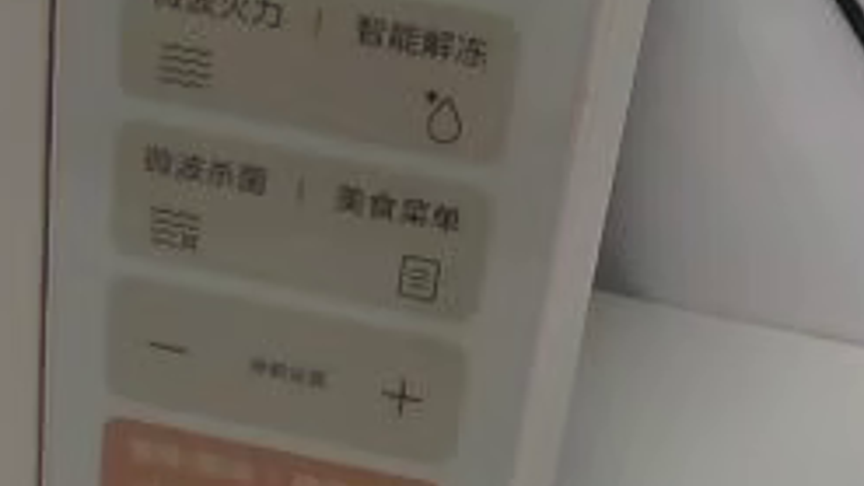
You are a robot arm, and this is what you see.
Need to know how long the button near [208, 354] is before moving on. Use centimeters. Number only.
5.9
